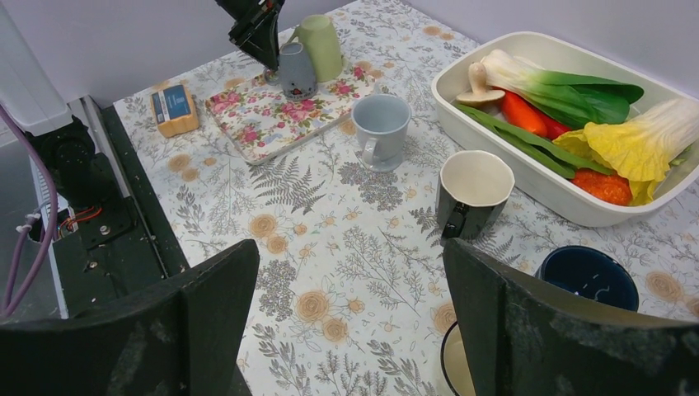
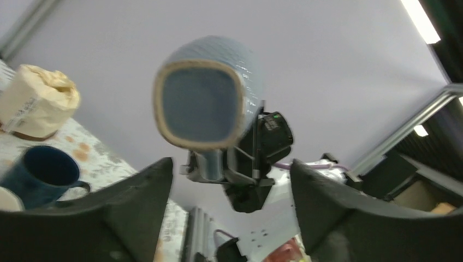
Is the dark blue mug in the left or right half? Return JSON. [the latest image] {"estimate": "left"}
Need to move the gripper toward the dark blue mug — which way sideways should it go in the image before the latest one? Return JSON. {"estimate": "right"}
